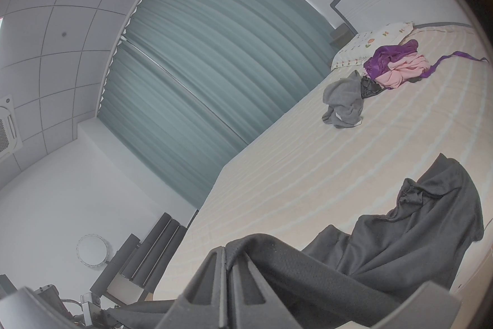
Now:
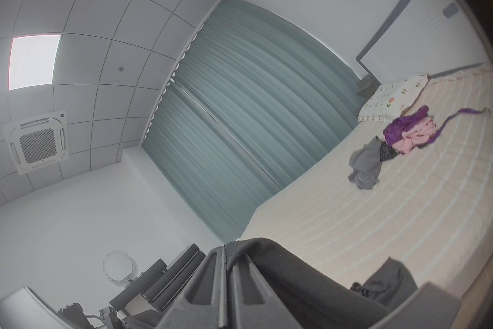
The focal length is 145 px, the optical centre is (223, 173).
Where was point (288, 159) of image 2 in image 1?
[254, 113]
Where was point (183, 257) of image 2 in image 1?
[155, 228]
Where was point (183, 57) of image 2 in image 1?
[135, 12]
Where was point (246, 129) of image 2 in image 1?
[207, 81]
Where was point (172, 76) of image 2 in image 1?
[123, 34]
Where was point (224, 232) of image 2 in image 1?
[192, 195]
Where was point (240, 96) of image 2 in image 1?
[198, 45]
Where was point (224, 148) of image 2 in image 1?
[183, 106]
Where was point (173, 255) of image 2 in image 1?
[146, 229]
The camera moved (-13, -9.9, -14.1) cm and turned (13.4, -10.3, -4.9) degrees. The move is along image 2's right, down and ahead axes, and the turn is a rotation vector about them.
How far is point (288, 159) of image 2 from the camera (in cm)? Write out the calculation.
Match in image 1: (254, 113)
Lens distortion: small
Without the rotation = (254, 113) rotated by (-13.4, 10.3, 4.9) degrees = (283, 151)
Shift in y = 151 - 159 = -8 px, too small to triangulate
Depth by eye ≈ 177.6 cm
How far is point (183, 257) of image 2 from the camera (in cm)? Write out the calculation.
Match in image 1: (155, 228)
Lens distortion: too large to triangulate
Depth by eye ≈ 216.6 cm
